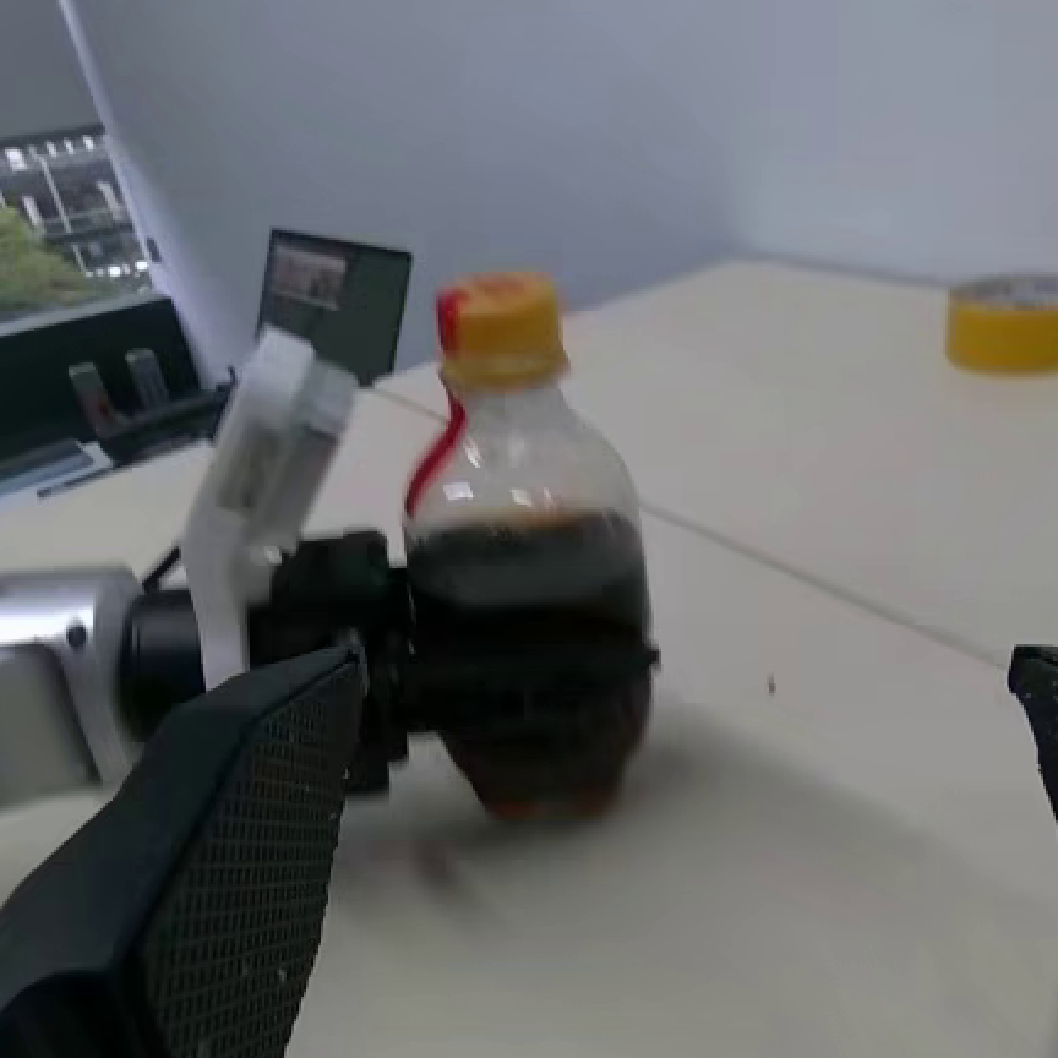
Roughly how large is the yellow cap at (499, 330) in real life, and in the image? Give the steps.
Actual size ≈ 2.9 cm
Edge pixels: (442, 338), (559, 323)
Size in pixels = sqrt((559 - 442)^2 + (338 - 323)^2) = 118 px
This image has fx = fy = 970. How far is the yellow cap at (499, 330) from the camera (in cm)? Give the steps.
Distance = focal length * actual size / size in pixels = 970 * 2.9 / 118 = 23.8 cm
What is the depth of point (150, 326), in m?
1.47
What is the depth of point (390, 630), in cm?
25.2
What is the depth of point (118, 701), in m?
0.25
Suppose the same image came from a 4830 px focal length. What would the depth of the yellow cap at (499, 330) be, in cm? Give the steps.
Distance = focal length * actual size / size in pixels = 4830 * 2.9 / 118 = 118.7 cm
